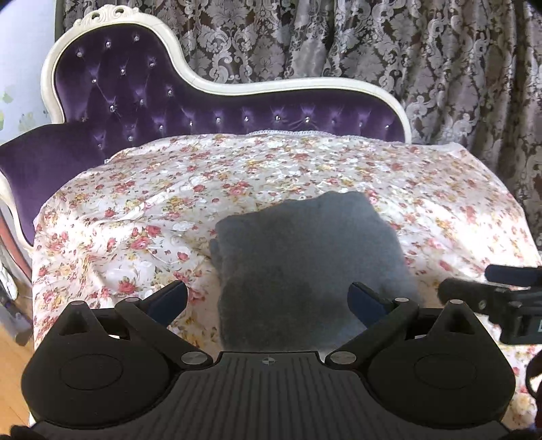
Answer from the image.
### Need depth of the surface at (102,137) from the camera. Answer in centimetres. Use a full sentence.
The estimated depth of the surface at (102,137) from the camera is 62.6 centimeters.

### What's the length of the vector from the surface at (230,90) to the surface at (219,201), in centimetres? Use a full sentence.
Taking depth into account, the surface at (230,90) and the surface at (219,201) are 50.3 centimeters apart.

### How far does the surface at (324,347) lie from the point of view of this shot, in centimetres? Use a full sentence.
The camera sees the surface at (324,347) at a depth of 16.9 centimeters.

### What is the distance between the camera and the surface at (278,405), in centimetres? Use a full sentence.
From the lens, the surface at (278,405) is about 4.5 centimeters away.

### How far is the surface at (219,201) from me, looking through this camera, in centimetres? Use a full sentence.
Seen from the camera, the surface at (219,201) lies at a depth of 40.9 centimeters.

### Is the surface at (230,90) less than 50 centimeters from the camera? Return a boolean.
False

